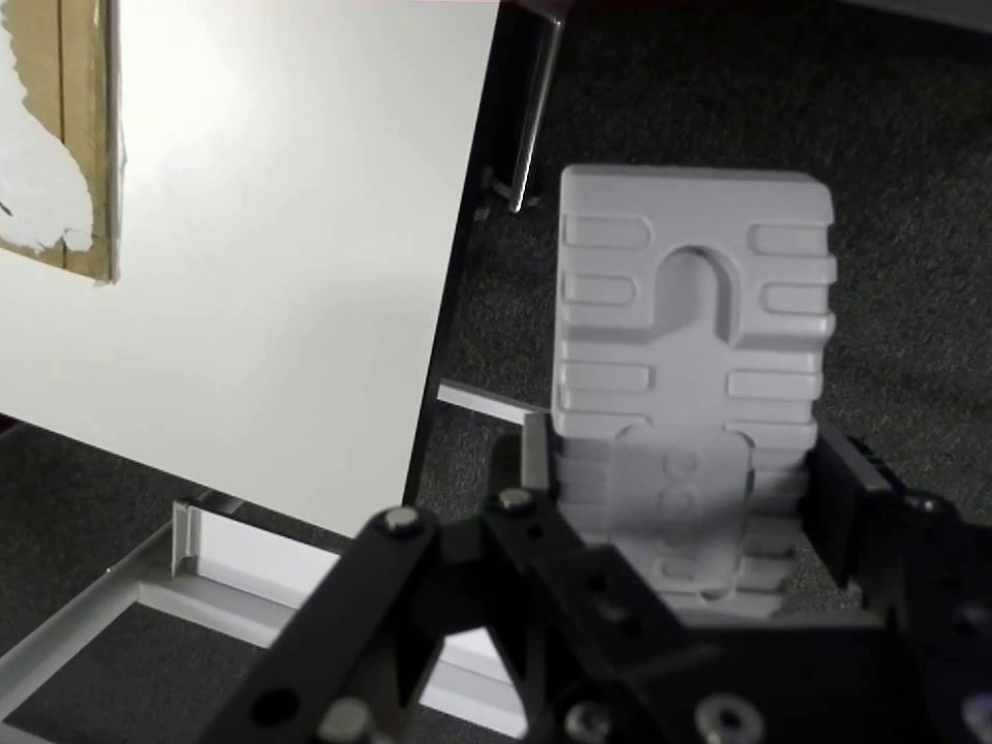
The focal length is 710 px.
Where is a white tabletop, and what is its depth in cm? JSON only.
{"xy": [300, 258], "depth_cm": 37.7}
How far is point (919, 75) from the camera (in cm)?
91.0
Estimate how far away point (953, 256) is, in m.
0.982
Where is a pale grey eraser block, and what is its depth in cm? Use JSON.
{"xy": [691, 383], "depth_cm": 14.7}
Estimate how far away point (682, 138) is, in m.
1.002
